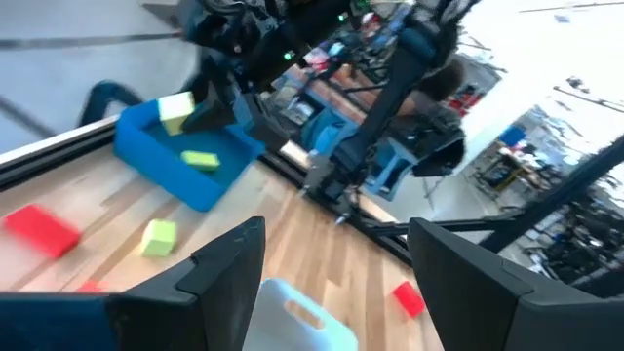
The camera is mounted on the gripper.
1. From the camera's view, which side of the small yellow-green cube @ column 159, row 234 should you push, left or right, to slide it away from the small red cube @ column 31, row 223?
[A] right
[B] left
B
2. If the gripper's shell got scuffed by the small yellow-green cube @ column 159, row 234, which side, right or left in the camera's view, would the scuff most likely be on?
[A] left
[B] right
A
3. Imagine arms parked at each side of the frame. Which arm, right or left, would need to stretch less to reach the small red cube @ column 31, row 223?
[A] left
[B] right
A
